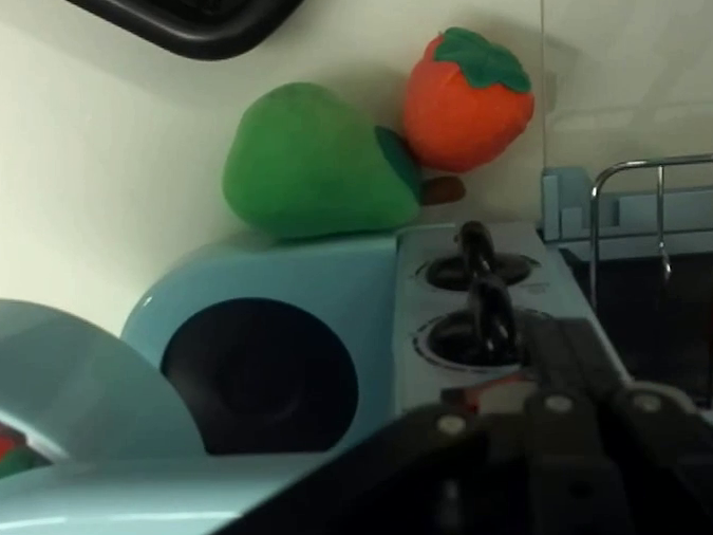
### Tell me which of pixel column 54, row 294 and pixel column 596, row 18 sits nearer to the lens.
Pixel column 596, row 18.

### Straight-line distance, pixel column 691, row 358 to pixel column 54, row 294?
0.302 m.

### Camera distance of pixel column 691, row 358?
0.339 m.

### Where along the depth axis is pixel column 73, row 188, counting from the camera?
0.369 m.

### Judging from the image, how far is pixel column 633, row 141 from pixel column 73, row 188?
0.257 m.

